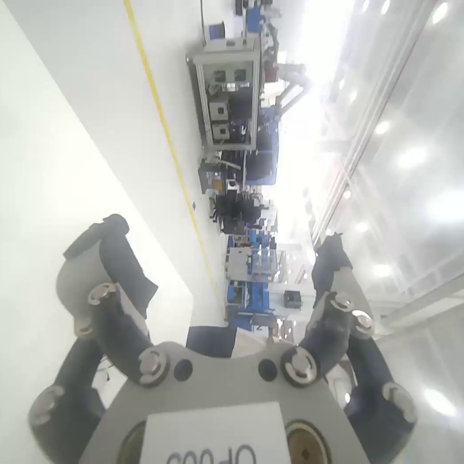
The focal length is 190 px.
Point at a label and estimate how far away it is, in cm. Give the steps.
Location: (219, 435)
Edge pixels: (144, 433), (285, 433)
Span in pixels = 285 - 144 = 141 px
Real span ≈ 3.4 cm
Depth = focal length * real span / span in pixels = 190 * 3.4 / 141 = 4.6 cm
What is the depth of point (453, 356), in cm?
353.0
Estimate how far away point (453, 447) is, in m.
3.472
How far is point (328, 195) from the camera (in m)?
6.115
